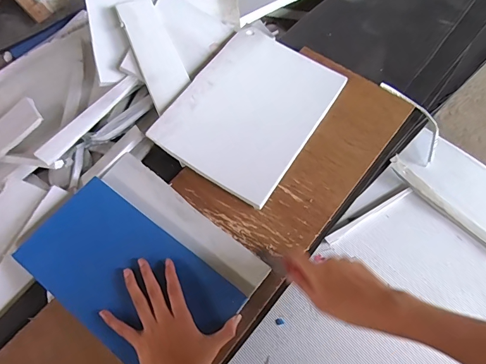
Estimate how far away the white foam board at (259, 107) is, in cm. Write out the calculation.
Opposite edges: (287, 47), (201, 175)
Real size ≈ 25.0 cm
Size in pixels = √((287 - 201)² + (175 - 47)²) = 154 px
Focal length ≈ 350 px
Distance = focal length · real size / size in pixels = 350 · 25.0 / 154 = 56.8 cm
